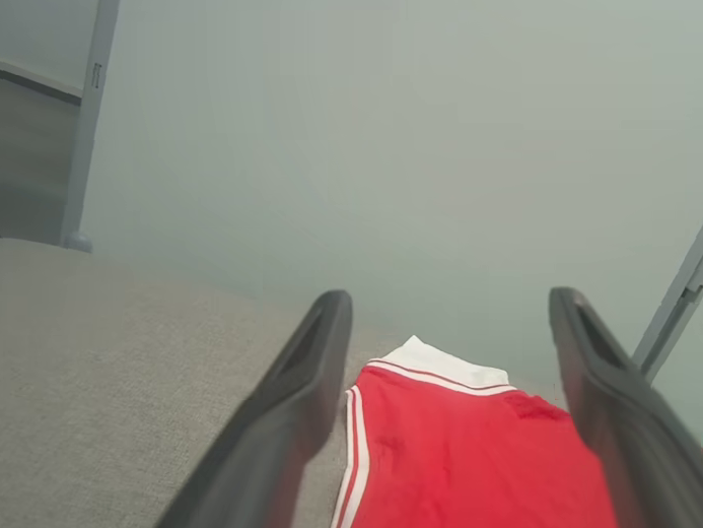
Next: the garment at (467, 510) or the point at (293, 380), which is closer to the camera?
point at (293, 380)
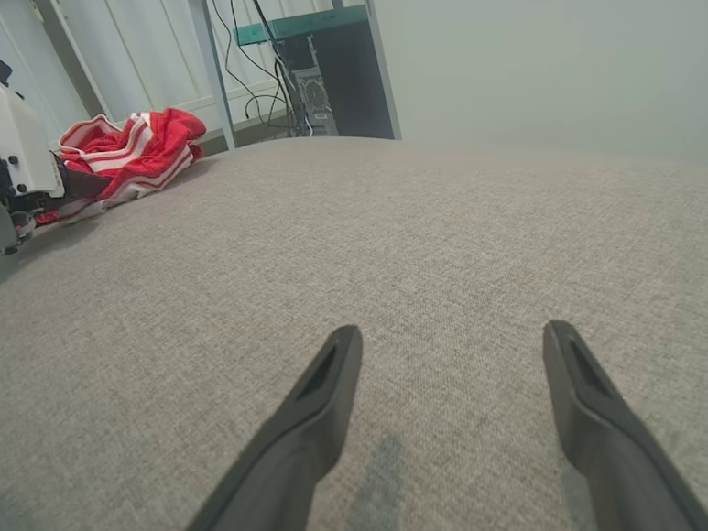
Next: the point at (182, 7) or the metal rack at (204, 35), which is closer to the camera?
metal rack at (204, 35)
